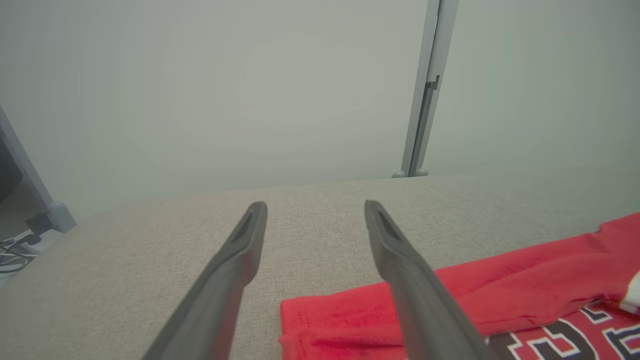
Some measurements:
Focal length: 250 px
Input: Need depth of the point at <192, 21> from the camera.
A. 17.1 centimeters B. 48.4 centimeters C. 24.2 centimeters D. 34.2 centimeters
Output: B
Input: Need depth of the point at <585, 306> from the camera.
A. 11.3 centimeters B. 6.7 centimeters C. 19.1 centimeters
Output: C
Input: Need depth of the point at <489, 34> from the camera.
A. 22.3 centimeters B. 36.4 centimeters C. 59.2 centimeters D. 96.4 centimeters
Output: C
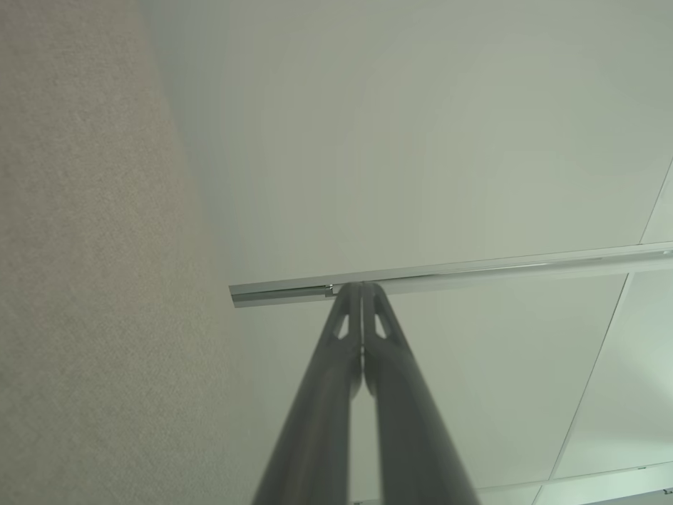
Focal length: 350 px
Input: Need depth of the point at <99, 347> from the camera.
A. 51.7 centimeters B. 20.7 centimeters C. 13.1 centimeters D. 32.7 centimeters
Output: B
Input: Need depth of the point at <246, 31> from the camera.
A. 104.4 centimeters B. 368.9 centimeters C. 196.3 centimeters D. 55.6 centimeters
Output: D
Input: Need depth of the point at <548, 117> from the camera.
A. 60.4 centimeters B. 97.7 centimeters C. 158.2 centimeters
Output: A
